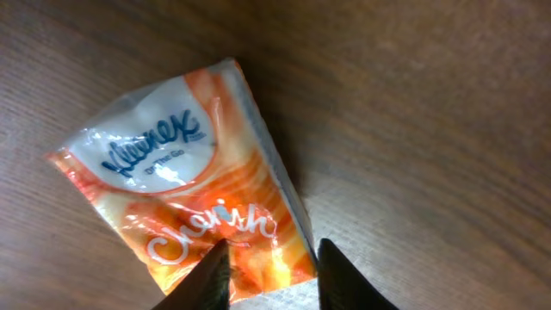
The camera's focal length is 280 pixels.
Question: how much to move the arm left or right and up or down so it lines up with the packet located at (170,162)
Answer: The offset is 1.1 in left and 1.4 in up.

Question: Find the depth of the packet located at (170,162).
Answer: It's 3.1 in away.

